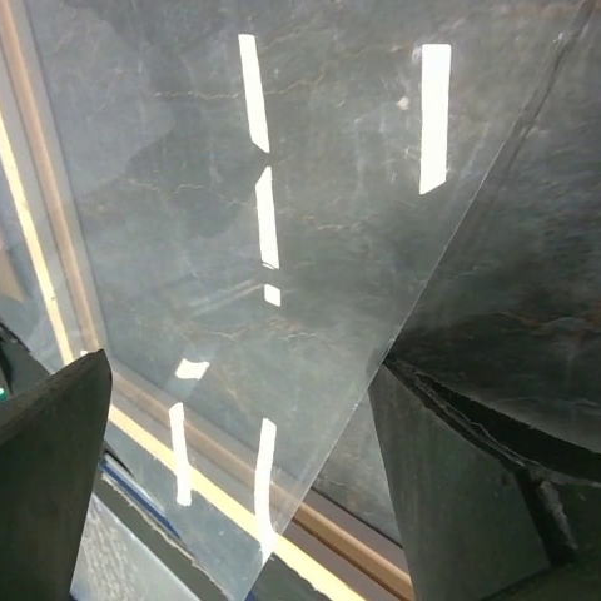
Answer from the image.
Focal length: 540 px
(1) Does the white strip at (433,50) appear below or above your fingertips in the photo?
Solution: In the photo, the white strip at (433,50) is above the fingertips.
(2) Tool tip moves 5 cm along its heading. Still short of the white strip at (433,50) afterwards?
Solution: No
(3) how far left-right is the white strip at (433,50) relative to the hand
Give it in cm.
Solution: About 3.9 cm to the right.
